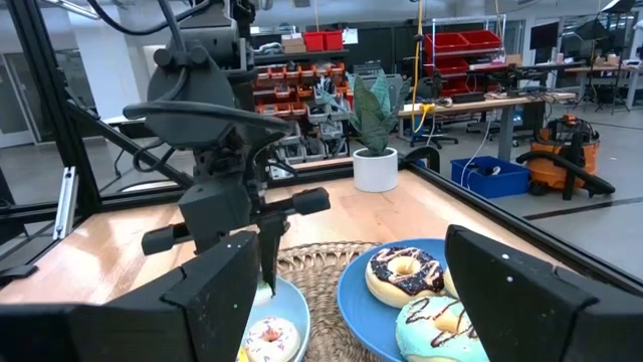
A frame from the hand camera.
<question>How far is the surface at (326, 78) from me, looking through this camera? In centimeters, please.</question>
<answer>Looks like 217.1 cm.</answer>
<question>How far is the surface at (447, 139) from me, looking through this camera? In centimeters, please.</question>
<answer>Looks like 353.6 cm.</answer>
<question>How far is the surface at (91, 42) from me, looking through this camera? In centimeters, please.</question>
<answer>Looks like 398.1 cm.</answer>
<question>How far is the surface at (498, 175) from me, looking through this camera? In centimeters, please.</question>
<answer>Looks like 255.7 cm.</answer>
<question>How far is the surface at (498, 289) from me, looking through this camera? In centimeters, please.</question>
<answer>Looks like 7.9 cm.</answer>
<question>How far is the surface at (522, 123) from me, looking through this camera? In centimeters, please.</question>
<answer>Looks like 315.0 cm.</answer>
